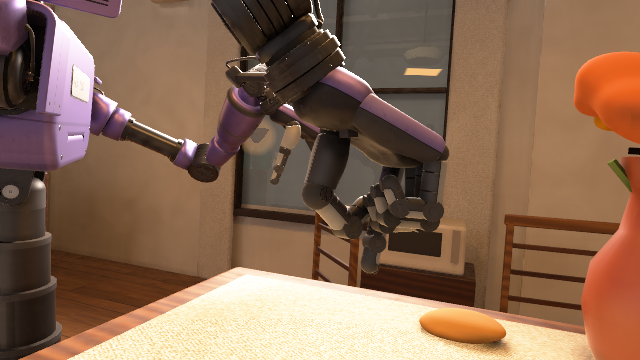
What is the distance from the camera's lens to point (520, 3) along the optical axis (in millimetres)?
2561

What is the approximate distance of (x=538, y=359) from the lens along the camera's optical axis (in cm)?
75.9

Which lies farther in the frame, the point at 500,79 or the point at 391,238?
the point at 500,79

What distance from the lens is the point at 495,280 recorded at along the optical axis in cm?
265.6

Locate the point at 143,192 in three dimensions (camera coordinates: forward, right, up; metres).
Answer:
(3.729, -1.692, -0.120)

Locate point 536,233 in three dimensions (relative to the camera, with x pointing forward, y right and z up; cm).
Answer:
(249.3, 138.7, -34.3)

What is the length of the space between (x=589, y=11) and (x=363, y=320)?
251.3 cm

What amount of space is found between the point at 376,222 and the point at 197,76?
11.012 feet

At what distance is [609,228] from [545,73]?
3.984 ft

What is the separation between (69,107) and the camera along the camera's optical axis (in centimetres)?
89.1

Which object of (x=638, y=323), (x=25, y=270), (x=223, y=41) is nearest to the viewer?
(x=638, y=323)

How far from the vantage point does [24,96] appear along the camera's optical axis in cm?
68.2

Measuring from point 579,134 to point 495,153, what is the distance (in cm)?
49.7

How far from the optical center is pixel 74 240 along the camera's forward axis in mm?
4074

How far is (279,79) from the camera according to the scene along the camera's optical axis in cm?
39.8

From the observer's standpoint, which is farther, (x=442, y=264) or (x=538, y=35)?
(x=538, y=35)

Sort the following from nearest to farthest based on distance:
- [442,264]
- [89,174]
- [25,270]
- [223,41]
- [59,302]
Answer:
[25,270]
[442,264]
[59,302]
[223,41]
[89,174]

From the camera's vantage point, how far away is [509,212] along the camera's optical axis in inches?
102.97

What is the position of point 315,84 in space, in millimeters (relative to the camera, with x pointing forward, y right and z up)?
(398, -5, 98)

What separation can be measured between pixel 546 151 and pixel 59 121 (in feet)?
8.450

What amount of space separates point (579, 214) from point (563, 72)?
2.908 ft

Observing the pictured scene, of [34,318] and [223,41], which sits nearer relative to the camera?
[34,318]

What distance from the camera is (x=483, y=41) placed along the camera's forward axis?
249.0cm
